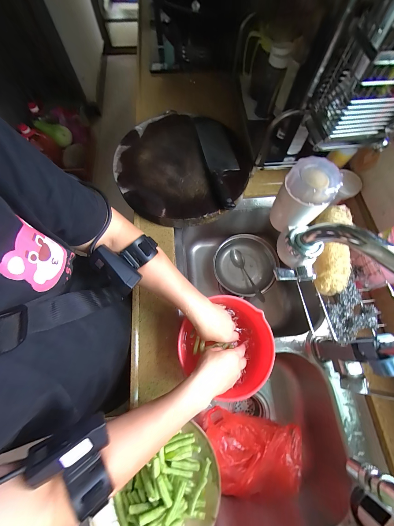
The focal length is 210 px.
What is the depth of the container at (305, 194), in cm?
28.7
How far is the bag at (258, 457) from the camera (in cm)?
46.7
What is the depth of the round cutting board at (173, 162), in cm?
55.6
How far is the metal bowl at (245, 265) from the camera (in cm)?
69.3
